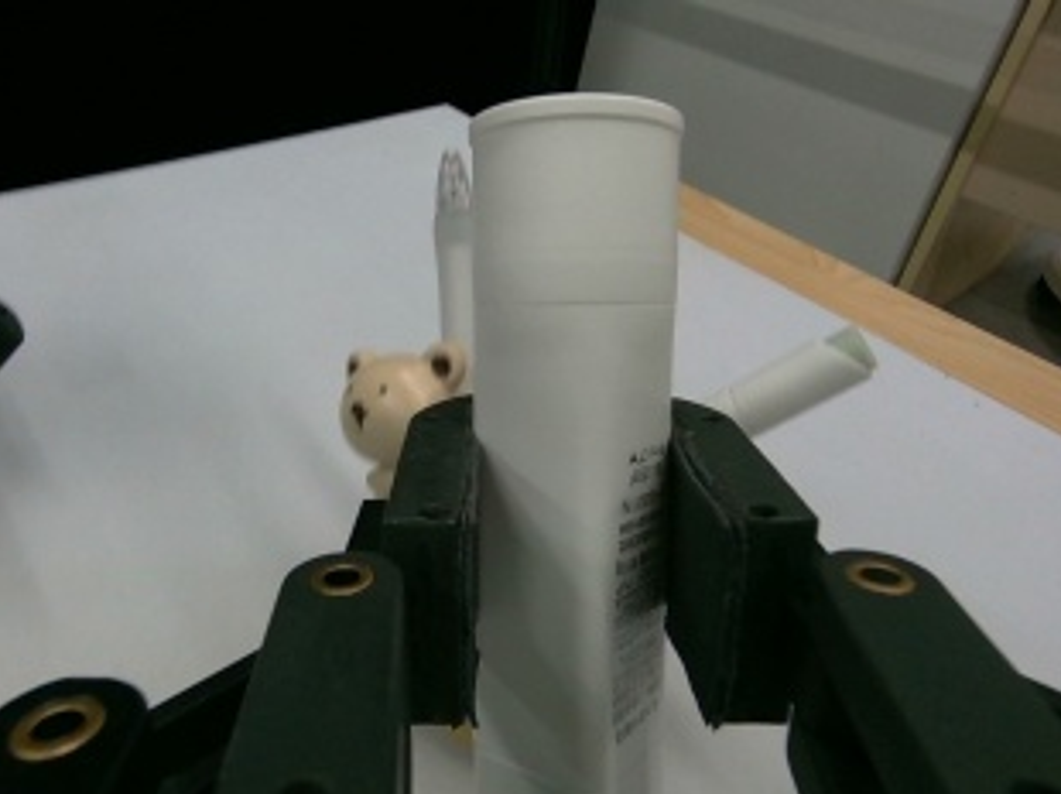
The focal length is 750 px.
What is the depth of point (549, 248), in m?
0.074
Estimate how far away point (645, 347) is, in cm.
7.8
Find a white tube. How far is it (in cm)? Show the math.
Position in the image: (576, 152)
Edges: (484, 456), (662, 456)
Apparent size = 662 - 484 = 178 px
Actual size ≈ 1.9 cm
Distance from the camera = focal length * actual size / apparent size = 750 * 1.9 / 178 = 8.0 cm
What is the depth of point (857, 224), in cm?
137.8
